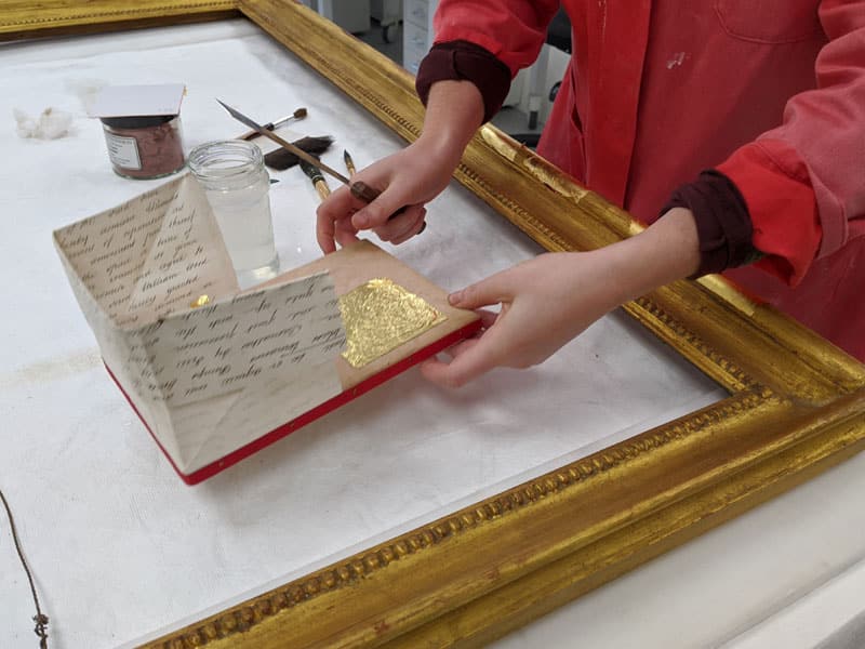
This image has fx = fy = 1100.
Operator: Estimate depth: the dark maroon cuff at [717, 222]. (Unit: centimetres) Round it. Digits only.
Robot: 81
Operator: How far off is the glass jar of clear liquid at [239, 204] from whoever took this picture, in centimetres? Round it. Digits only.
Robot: 97
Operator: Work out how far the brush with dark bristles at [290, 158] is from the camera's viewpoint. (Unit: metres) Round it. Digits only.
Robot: 1.15
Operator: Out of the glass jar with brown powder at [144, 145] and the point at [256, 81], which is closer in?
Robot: glass jar with brown powder at [144, 145]
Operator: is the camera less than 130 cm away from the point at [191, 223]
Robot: Yes
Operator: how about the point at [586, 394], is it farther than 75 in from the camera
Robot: No
